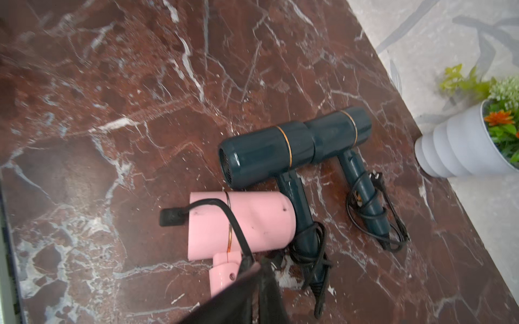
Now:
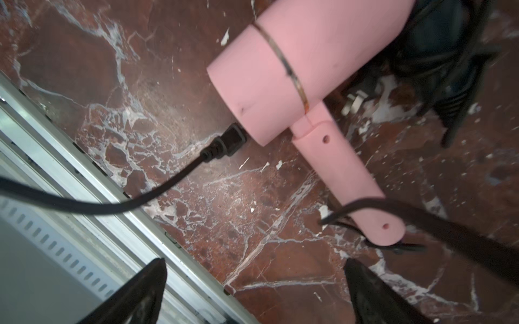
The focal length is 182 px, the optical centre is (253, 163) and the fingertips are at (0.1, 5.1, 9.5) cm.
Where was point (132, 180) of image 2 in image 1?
[45, 291]
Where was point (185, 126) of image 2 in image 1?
[141, 249]
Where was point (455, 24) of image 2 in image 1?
[315, 244]
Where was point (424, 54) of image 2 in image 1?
[303, 254]
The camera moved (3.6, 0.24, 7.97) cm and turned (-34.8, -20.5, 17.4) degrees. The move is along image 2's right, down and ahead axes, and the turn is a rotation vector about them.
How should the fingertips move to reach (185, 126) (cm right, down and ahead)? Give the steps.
Match in image 1: (141, 249)
Lens distortion: small
With the camera's turn undone = (141, 249) rotated by (34.8, 20.5, -17.4) degrees = (233, 145)
Shift in x = 233 - 185 = 48 px
Pixels from centre = 233 - 253 = -20 px
Depth = (focal length * move right - pixels from centre * move ahead) / shift = (182 * 3.6 - (-20) * 7.97) / 48 = (655.2 - (-159.4)) / 48 = 814.6 / 48 = 17.0 cm
Right of the camera: about -6.4 cm
Down from the camera: about -3.2 cm
Offset = (right, down, depth) - fingertips = (-6.4, -3.2, 17.0) - (0.1, 5.1, 9.5) = (-6.5, -8.3, 7.5) cm
Would the fingertips close on that exact spot? no
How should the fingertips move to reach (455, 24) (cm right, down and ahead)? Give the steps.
Match in image 1: (315, 244)
Lens distortion: small, but non-square pixels can throw off triangulation
Depth by eye: about 11.0 cm
Right of the camera: about 12.2 cm
Down from the camera: about -7.8 cm
Offset = (right, down, depth) - fingertips = (12.2, -7.8, 11.0) - (0.1, 5.1, 9.5) = (12.1, -12.9, 1.5) cm
Would the fingertips close on that exact spot? no
